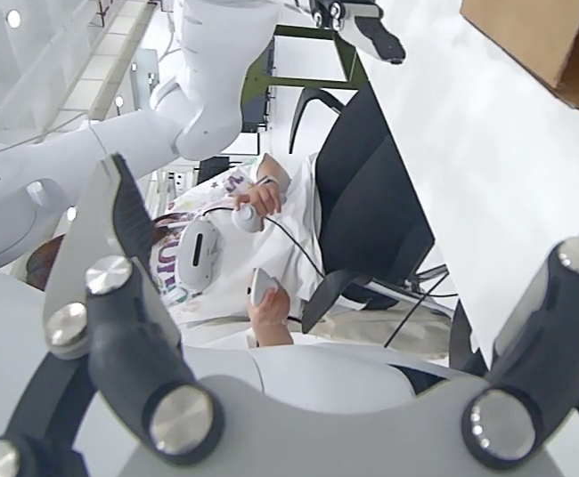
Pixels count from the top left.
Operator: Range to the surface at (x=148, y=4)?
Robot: ~604.7 centimeters
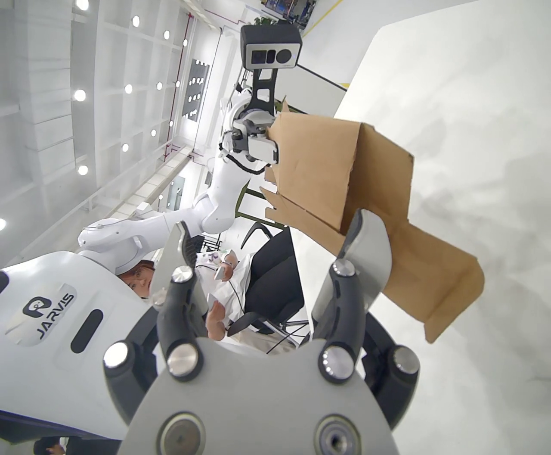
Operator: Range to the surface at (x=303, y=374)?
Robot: ~5.6 centimeters
